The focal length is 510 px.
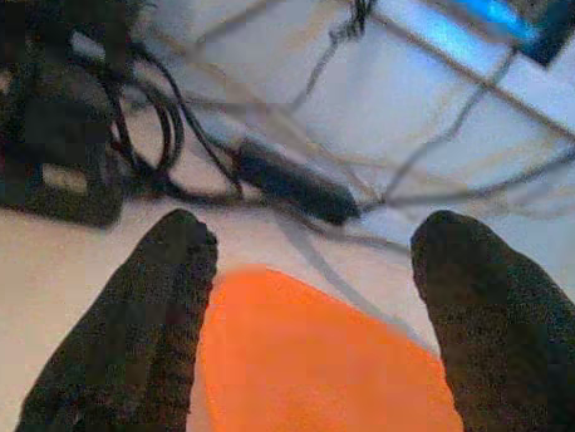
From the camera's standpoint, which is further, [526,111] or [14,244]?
[526,111]

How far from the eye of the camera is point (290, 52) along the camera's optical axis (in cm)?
52.5

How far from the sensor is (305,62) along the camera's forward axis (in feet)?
1.733

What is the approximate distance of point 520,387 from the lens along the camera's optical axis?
6.6 centimetres

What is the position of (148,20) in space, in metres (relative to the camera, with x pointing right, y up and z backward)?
(-0.142, 0.199, -0.505)

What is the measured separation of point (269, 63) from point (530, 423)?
50.4cm

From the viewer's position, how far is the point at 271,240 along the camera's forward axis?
416mm

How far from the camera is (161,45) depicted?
520 mm

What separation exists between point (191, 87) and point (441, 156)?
11.04 inches

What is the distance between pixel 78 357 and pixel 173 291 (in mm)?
16

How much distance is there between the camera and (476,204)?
57.5cm

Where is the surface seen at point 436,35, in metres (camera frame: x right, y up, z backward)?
(0.145, 0.175, -0.493)

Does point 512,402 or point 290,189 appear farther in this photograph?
point 290,189

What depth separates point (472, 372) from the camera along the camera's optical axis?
0.261 ft

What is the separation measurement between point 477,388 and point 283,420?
0.168m

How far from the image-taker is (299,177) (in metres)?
0.511

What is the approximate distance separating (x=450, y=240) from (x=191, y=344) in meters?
0.049

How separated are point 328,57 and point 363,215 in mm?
175

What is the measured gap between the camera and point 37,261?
0.241 m

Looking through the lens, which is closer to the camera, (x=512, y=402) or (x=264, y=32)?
(x=512, y=402)

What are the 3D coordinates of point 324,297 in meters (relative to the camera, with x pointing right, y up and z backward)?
(0.025, -0.056, -0.351)

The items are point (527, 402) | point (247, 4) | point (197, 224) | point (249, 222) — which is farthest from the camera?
point (247, 4)

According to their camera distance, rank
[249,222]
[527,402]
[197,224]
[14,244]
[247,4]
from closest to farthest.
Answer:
[527,402] < [197,224] < [14,244] < [249,222] < [247,4]
